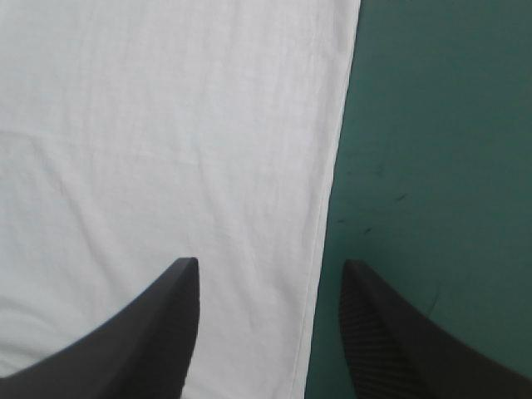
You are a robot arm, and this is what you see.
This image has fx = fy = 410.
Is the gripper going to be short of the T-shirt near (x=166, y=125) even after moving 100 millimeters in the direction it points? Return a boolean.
True
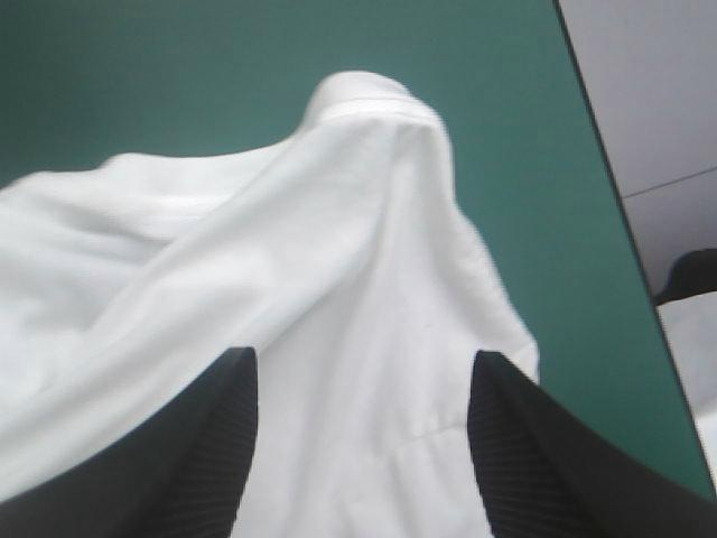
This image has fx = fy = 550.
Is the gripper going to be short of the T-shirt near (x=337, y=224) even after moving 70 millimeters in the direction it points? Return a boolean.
True
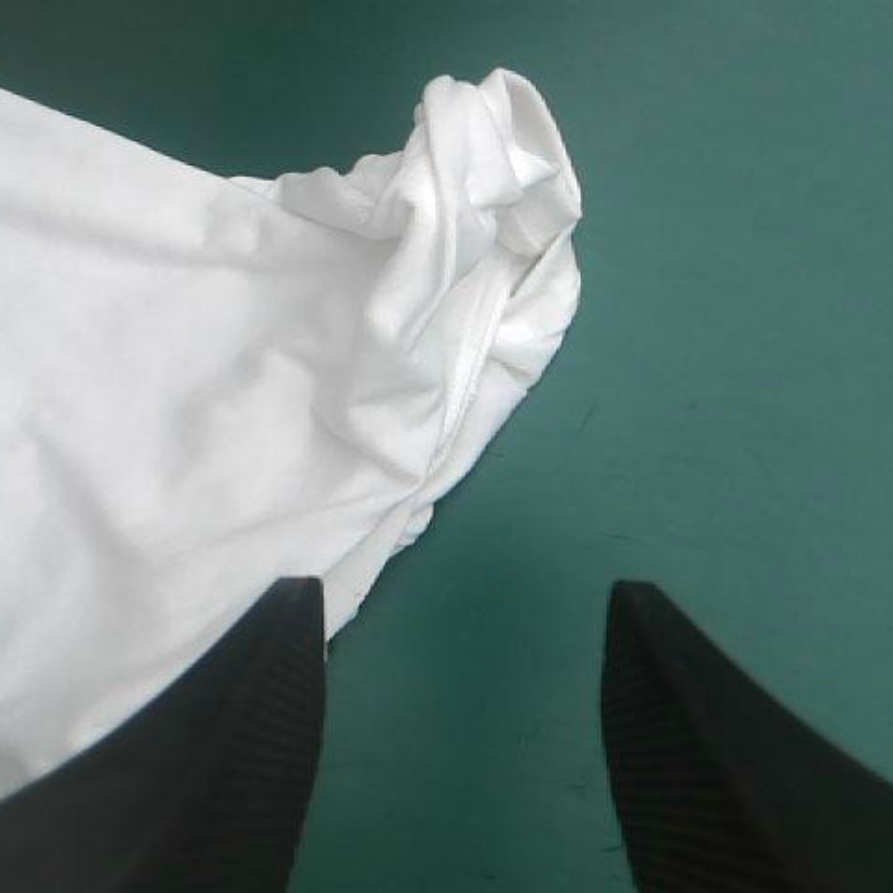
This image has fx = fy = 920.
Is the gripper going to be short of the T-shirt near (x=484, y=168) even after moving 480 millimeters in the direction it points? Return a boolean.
False
